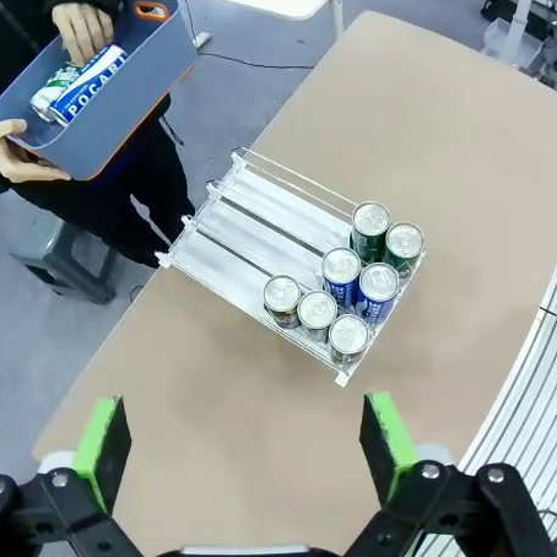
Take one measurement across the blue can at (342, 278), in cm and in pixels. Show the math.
Physical span ≈ 4.4 cm
Endpoints: (323, 278), (357, 278)
Apparent span = 357 - 323 = 34 px
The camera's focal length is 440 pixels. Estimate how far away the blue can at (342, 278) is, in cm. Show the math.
Distance from the camera = focal length × physical span / apparent span = 440 × 4.4 / 34 = 56.9 cm
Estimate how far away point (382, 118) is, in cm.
78.5
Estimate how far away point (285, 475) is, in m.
0.612
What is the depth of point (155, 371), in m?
0.707
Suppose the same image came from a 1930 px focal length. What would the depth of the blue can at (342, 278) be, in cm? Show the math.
Distance from the camera = focal length × physical span / apparent span = 1930 × 4.4 / 34 = 249.8 cm
